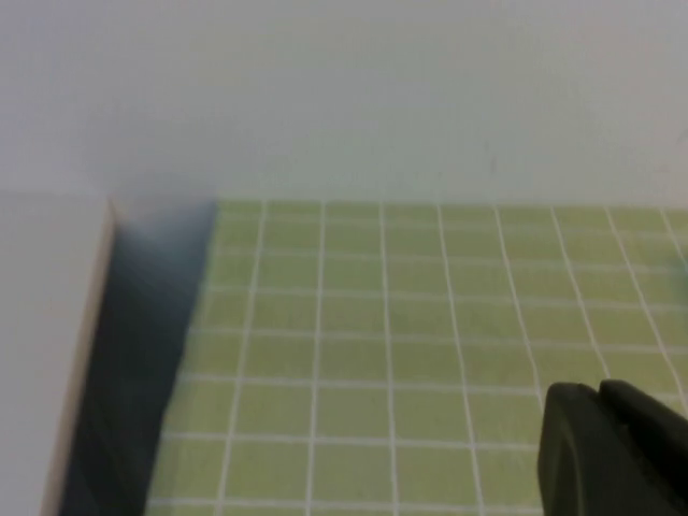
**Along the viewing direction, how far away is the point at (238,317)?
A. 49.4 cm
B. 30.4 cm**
A.

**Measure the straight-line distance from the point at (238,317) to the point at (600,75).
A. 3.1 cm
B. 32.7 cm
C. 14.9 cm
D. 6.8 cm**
B.

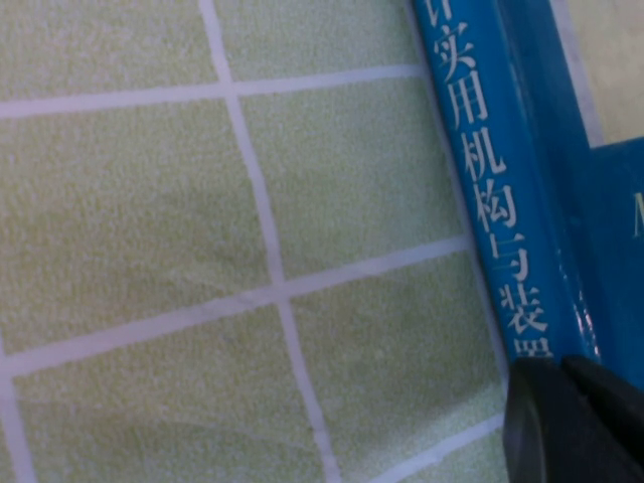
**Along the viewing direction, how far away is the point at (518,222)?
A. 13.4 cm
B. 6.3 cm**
A.

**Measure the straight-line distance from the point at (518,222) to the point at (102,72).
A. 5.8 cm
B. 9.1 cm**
B.

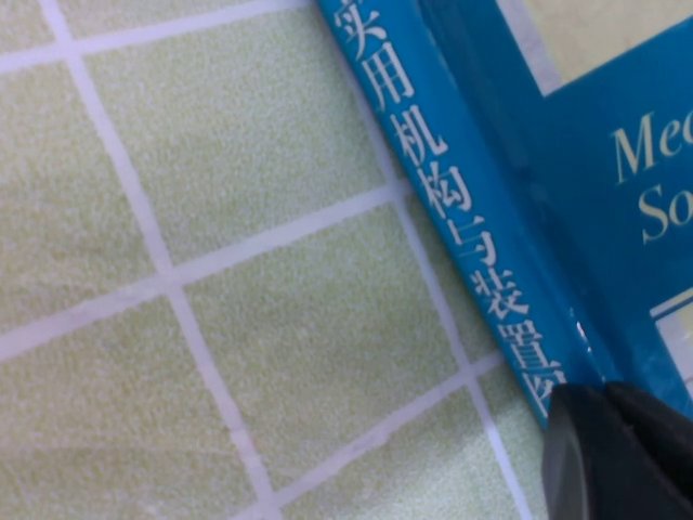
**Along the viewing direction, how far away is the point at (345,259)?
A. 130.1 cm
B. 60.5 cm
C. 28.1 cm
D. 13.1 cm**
D.

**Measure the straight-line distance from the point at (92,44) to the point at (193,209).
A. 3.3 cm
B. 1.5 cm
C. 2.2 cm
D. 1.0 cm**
A.

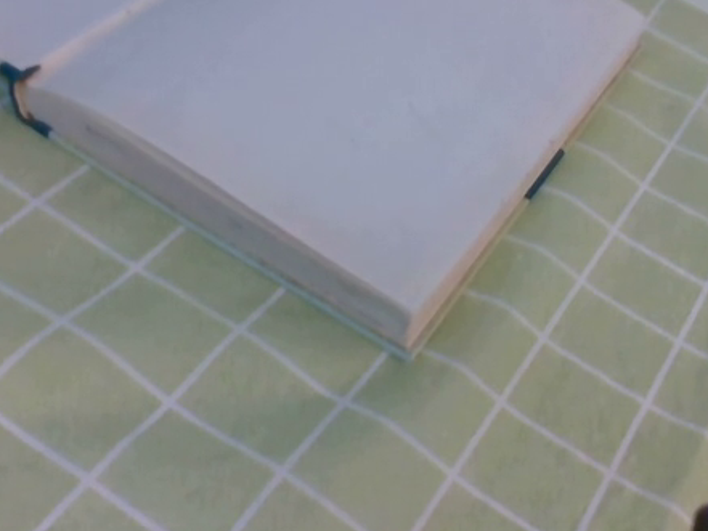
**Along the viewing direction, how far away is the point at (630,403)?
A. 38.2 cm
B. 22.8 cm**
A.

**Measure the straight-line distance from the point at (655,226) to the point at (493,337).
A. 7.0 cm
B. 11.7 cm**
B.

